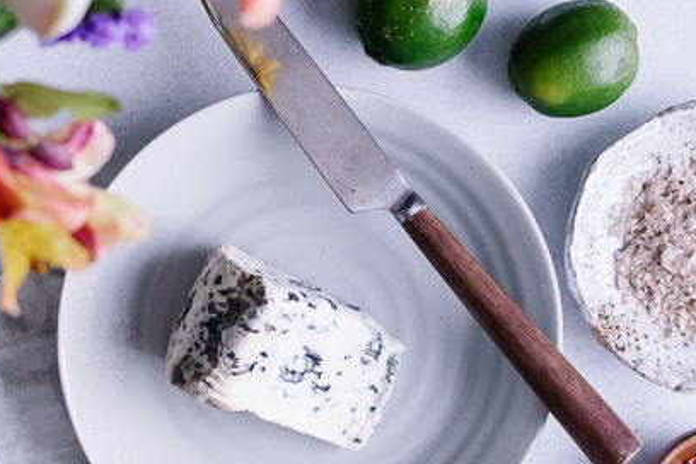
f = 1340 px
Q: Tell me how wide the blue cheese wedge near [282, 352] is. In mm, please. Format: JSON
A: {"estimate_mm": 57}
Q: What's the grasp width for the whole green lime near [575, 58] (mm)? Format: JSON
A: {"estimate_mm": 46}
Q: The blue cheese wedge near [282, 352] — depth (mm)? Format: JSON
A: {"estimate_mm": 540}
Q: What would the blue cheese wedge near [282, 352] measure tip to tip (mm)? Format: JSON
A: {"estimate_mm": 89}
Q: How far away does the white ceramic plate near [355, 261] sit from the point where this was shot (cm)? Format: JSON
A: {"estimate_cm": 58.1}
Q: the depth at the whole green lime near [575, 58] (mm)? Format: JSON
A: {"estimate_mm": 553}
